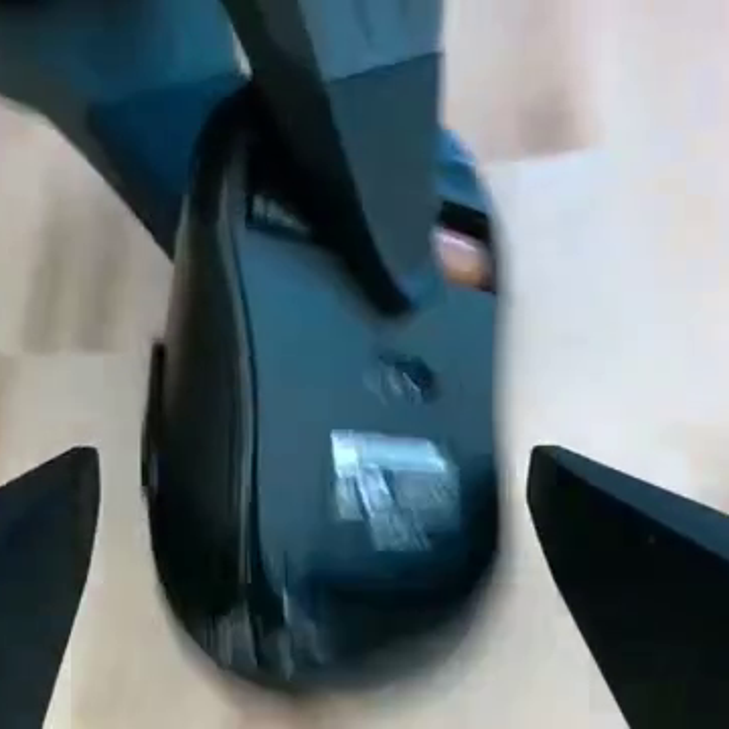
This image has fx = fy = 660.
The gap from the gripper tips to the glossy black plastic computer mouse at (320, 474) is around 17 mm.
